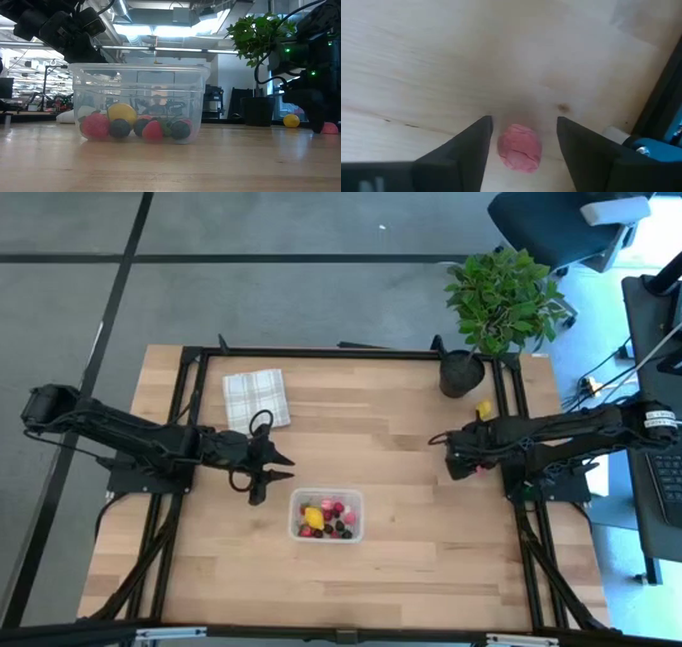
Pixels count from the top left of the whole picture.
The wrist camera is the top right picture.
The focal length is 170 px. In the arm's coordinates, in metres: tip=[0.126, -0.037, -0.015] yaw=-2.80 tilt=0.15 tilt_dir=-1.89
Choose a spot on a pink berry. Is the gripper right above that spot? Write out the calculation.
Pink berry: pixel (520, 148)
Spot straight below the gripper: (528, 125)
Error right in the picture ≈ -0.008 m
Error up in the picture ≈ -0.005 m
Picture right, in the arm's axes = (cos(yaw), sin(yaw)) = (cos(-2.80), sin(-2.80)) = (-0.942, -0.335)
Picture up, in the arm's axes = (-sin(yaw), cos(yaw)) = (0.335, -0.942)
Move = error right × picture right + error up × picture up = -0.008 × (-0.942, -0.335) + (-0.005) × (0.335, -0.942) = (0.006, 0.007) m
Goal = tip + move = (0.126, -0.037) + (0.006, 0.007) = (0.132, -0.030) m
Distance to move = √(0.006² + 0.007²) = 0.009 m
Lined up (within 0.02 m)? 0.009 < 0.02, so yes
